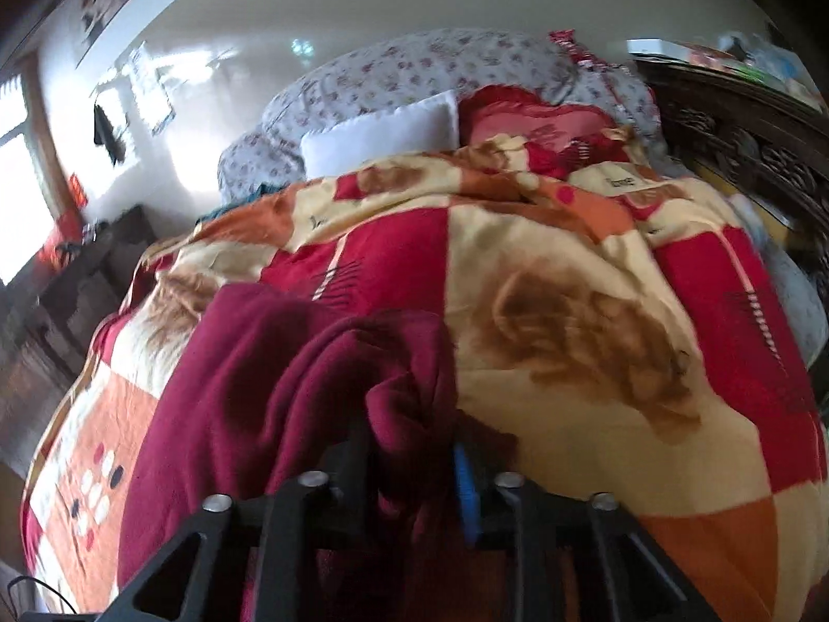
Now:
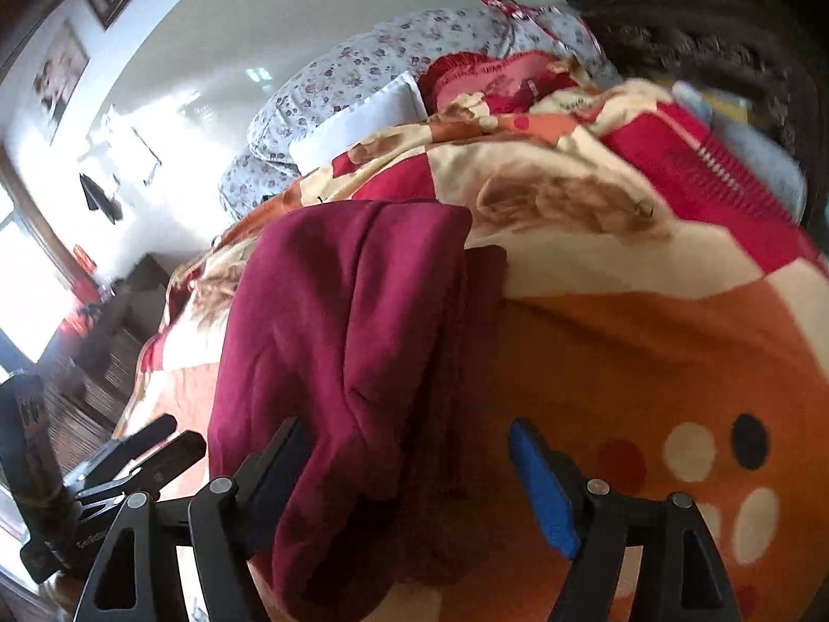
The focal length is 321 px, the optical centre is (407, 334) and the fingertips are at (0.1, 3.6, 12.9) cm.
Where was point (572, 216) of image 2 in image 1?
[602, 365]
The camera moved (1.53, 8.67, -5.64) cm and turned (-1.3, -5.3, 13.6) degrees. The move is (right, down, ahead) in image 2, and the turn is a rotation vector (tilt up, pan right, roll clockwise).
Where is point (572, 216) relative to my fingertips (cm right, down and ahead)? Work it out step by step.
Same point in image 1: (602, 365)
Lens distortion: too large to triangulate
Depth ≈ 24.7 cm
Right of the camera ≈ 14.8 cm
Down from the camera ≈ -10.6 cm
Offset = (right, down, depth) - fingertips = (14.8, -10.6, 24.7) - (0.1, 3.6, 12.9) = (14.7, -14.2, 11.8) cm
Would the fingertips close on that exact spot? no
